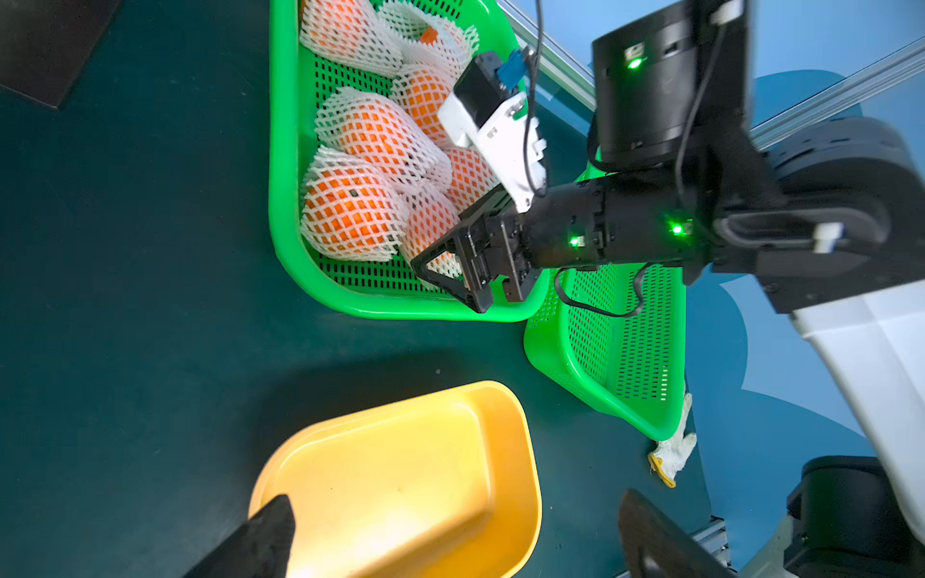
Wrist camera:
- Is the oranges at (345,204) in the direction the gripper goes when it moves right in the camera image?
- no
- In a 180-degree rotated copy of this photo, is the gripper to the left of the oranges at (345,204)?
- yes
